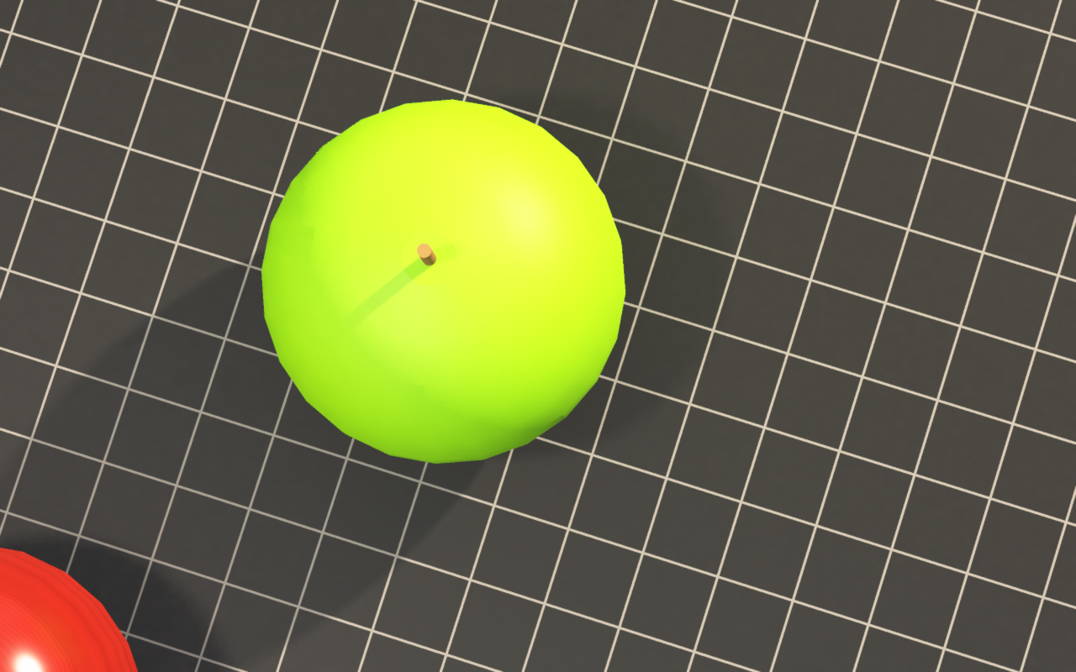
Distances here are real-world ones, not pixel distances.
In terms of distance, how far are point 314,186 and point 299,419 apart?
0.209ft

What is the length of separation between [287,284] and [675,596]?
10.0 cm

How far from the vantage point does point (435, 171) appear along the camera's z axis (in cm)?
51.0

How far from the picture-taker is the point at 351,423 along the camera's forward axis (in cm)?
52.2

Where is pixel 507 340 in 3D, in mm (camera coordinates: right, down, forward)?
(-5, 1, 508)

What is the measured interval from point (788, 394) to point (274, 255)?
0.106 metres

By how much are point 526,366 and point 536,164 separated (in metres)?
0.036

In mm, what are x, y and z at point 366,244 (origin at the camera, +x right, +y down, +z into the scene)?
(-30, -16, 508)

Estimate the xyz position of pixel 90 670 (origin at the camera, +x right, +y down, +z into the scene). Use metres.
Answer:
(-0.079, 0.059, 0.514)

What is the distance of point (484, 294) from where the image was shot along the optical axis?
0.505 m

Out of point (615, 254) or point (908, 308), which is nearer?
point (615, 254)

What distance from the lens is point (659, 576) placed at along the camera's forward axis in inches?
21.97

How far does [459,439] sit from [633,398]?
5.4cm

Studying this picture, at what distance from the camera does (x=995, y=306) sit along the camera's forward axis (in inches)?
22.07

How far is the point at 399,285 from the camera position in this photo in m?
0.505

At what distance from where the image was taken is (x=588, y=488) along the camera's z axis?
1.839ft

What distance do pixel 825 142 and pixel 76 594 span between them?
0.167 m

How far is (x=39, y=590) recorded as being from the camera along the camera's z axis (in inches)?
20.38

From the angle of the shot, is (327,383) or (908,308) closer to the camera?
(327,383)

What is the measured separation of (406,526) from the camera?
562 millimetres
